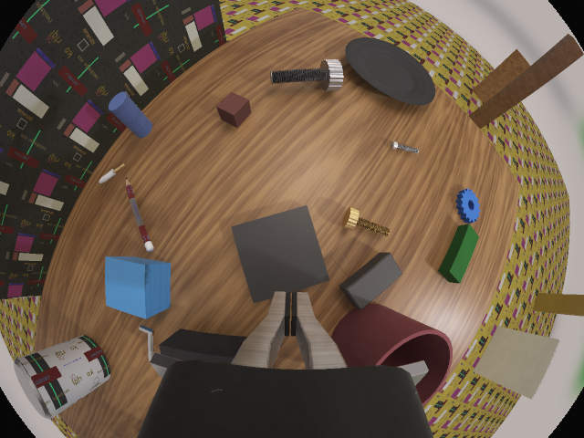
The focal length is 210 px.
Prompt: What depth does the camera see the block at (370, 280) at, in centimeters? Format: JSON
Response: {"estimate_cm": 15.9}

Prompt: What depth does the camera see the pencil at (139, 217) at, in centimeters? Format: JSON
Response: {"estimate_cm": 16.8}

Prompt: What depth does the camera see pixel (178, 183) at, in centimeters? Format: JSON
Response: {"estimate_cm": 18.3}

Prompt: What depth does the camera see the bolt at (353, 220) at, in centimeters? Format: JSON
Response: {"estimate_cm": 17.0}

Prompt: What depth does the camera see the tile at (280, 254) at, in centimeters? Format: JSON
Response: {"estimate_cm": 17.1}

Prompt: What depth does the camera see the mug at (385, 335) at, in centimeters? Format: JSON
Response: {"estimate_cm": 11.0}

